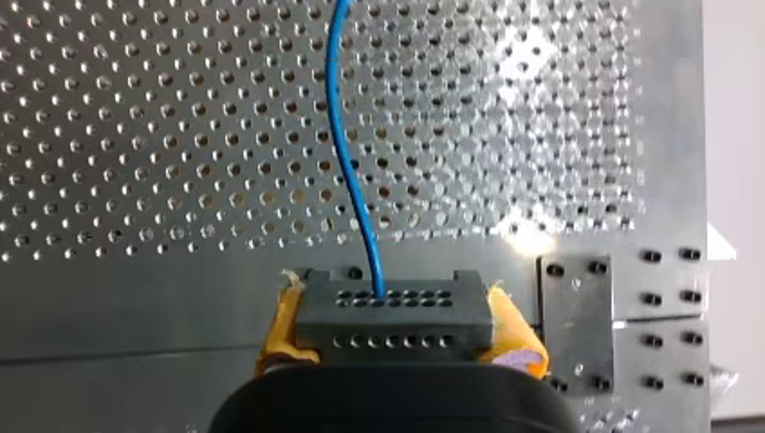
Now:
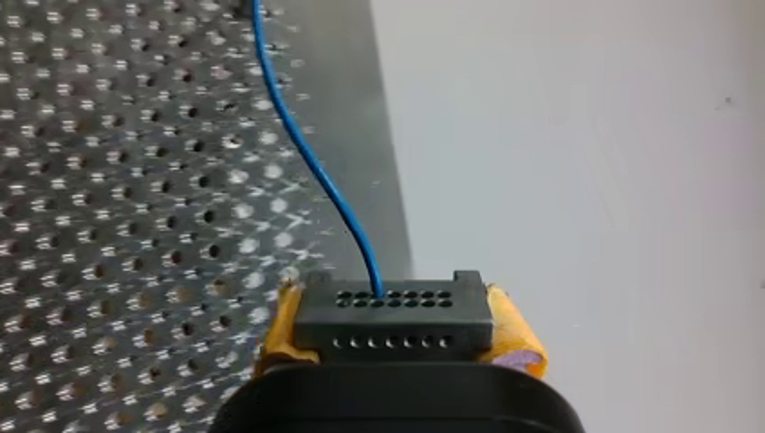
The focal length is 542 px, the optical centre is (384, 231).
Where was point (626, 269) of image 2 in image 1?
out of view
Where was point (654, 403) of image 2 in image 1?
out of view
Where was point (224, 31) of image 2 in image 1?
out of view
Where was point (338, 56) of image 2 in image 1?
out of view
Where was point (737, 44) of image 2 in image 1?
out of view
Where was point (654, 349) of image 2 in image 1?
out of view
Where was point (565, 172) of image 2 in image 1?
out of view
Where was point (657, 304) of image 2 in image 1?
out of view
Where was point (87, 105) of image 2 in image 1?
out of view
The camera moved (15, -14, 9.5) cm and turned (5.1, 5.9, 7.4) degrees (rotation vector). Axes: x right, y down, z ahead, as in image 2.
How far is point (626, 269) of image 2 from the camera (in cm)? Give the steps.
Match in image 1: out of view, so can't triangulate
Estimated depth ~ 35.2 cm
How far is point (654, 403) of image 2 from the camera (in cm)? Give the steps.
Match in image 1: out of view, so can't triangulate
Estimated depth ~ 35.0 cm
